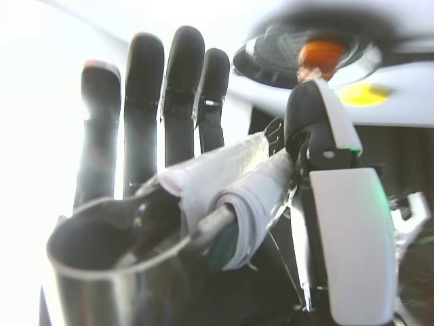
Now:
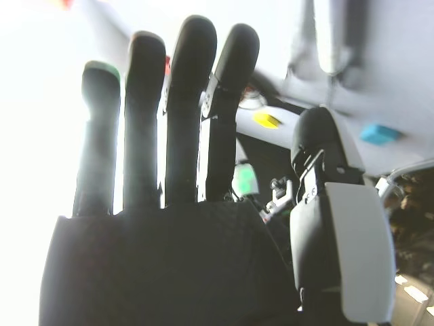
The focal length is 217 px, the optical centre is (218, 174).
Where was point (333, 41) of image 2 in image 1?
out of view
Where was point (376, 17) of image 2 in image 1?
out of view
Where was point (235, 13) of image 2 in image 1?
out of view
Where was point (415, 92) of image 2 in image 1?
out of view
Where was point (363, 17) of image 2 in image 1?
out of view
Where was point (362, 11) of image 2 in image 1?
out of view
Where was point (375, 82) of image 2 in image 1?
out of view
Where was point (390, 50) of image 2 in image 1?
out of view
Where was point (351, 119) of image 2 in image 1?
out of view
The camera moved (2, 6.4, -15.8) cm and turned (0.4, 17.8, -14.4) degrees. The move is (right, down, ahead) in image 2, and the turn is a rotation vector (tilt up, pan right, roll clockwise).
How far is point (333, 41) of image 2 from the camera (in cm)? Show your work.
In image 1: out of view, so can't triangulate
Estimated depth ≈ 21.8 cm
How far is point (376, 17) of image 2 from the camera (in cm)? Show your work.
In image 1: out of view, so can't triangulate
Estimated depth ≈ 17.4 cm
